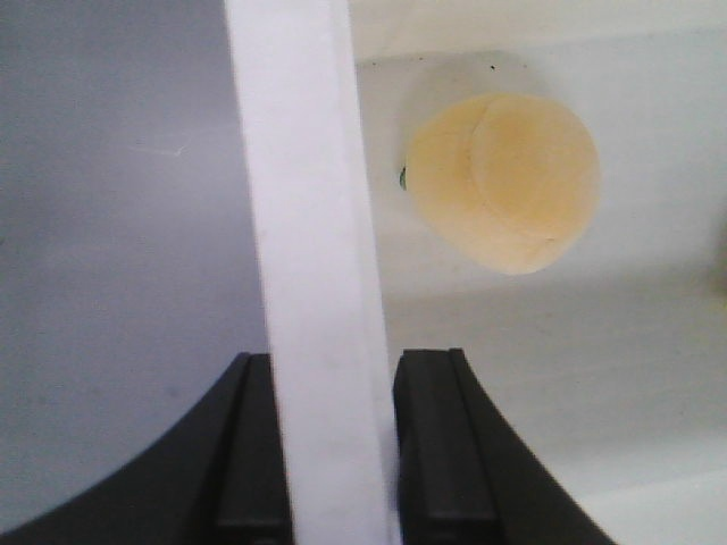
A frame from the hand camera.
**Please tell me the depth of the cream ball at (504, 183) as seen from the camera. Answer in mm. Answer in a sentence.**
Its depth is about 236 mm.

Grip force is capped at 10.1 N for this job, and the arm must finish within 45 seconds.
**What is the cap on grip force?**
The grip force is capped at 10.1 N.

**Pixel (531, 334) is further than pixel (500, 476) by how much (mm)? Tell me briefly.**
About 232 mm further away.

**How far back from the lens is pixel (297, 80) (mm)? Answer in a sentence.**
Its depth is about 78 mm.

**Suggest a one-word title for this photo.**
Reaching

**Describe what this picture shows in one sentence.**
A rounded pale yellow object lies on a light surface to the right of a long white strip, with a grey-blue area on the left and black gripper fingers at the bottom.

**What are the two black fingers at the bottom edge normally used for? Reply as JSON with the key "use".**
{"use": "gripping and holding objects"}

**How far does pixel (243, 80) lie from the point of view of this shot (mm)? Tell me briefly.**
Looks like 77 mm.

